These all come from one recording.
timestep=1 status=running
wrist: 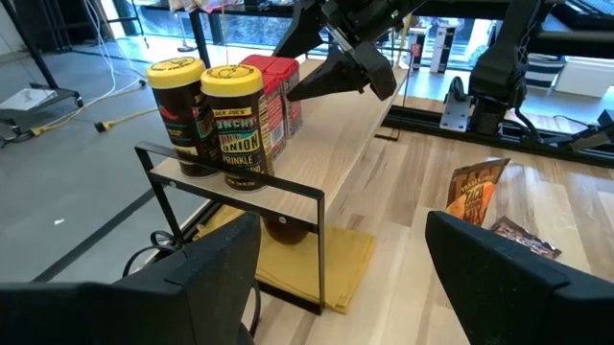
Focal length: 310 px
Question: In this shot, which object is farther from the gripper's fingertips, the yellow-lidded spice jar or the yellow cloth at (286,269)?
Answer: yellow cloth

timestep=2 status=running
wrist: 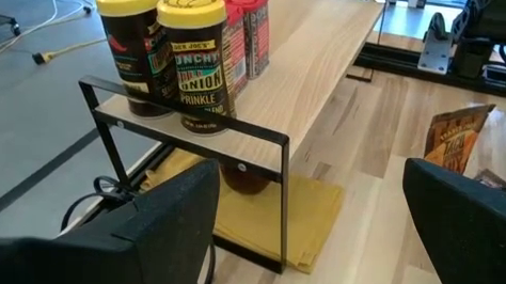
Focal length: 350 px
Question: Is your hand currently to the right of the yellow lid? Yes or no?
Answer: Yes

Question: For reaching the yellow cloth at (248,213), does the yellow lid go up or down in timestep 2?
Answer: down

